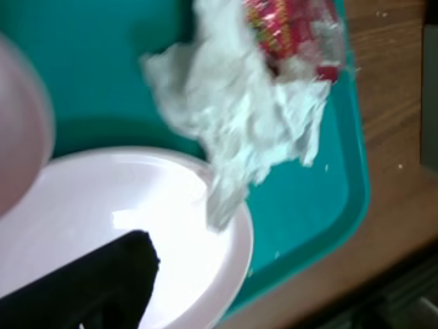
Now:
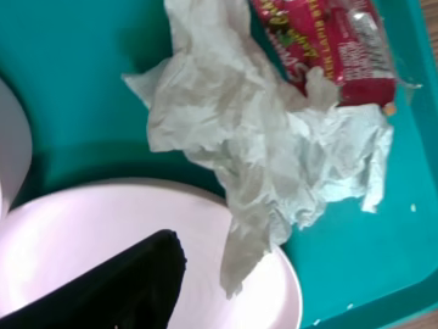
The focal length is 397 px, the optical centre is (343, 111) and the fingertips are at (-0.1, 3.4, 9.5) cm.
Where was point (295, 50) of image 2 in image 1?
[265, 44]
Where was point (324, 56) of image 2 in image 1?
[287, 49]
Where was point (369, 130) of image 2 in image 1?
[310, 104]
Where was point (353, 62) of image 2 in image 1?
[309, 54]
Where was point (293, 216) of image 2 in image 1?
[252, 174]
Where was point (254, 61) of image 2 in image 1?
[254, 49]
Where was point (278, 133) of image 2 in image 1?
[264, 101]
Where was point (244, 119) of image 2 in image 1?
[247, 89]
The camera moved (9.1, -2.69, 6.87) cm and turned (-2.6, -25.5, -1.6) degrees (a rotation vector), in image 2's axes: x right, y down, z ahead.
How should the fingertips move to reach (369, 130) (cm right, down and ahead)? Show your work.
In image 1: (310, 104)
Lens distortion: small
With the camera's turn undone = (310, 104) rotated by (2.6, 25.5, 1.6) degrees = (494, 86)
Disparity in x = 494 − 369 = 125 px
Pixels from centre = 494 − 343 = 151 px
Depth = (focal length × move right − pixels from centre × move ahead) / disparity = (397 × 9.1 − 151 × 6.87) / 125 = (3612.7 − 1037.37) / 125 = 2575.33 / 125 = 20.6 cm
Right of the camera = (x − centre x) × depth / focal length = (369 − 343) × 20.6 / 397 = 1.3 cm
Down from the camera = (y − centre y) × depth / focal length = (130 − 111) × 20.6 / 397 = 1.0 cm
From the fingertips = (right, down, depth) − fingertips = (1.3, 1.0, 20.6) − (-0.1, 3.4, 9.5) = (1.4, -2.4, 11.1) cm
Would closing now pinch that exact spot? no
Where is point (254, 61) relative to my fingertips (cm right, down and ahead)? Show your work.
In image 1: (254, 49)
Lens distortion: small
With the camera's turn undone = (254, 49) rotated by (2.6, 25.5, 1.6) degrees = (436, 30)
Disparity in x = 436 − 254 = 182 px
Pixels from centre = 436 − 343 = 93 px
Depth = (focal length × move right − pixels from centre × move ahead) / disparity = (397 × 9.1 − 93 × 6.87) / 182 = (3612.7 − 638.91) / 182 = 2973.79 / 182 = 16.3 cm
Right of the camera = (x − centre x) × depth / focal length = (254 − 343) × 16.3 / 397 = -3.7 cm
Down from the camera = (y − centre y) × depth / focal length = (61 − 111) × 16.3 / 397 = -2.1 cm
From the fingertips = (right, down, depth) − fingertips = (-3.7, -2.1, 16.3) − (-0.1, 3.4, 9.5) = (-3.6, -5.5, 6.8) cm
Would closing now pinch that exact spot? no
